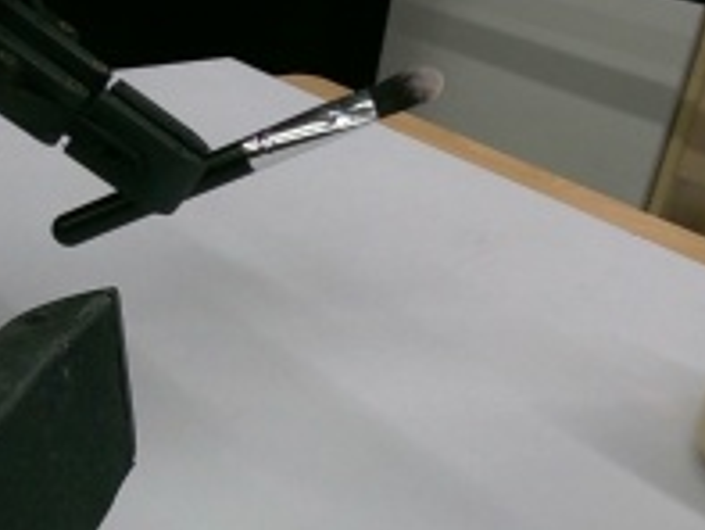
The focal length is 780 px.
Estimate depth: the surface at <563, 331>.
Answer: 36.1 cm.
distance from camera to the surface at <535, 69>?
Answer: 163.2 cm.
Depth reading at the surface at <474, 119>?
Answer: 177.6 cm.
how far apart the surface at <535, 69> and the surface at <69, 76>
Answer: 151.0 cm.
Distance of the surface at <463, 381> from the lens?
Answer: 31.8 cm.
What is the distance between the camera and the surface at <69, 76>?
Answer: 24.4 cm.
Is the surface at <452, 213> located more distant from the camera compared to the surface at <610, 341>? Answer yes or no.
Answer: Yes.
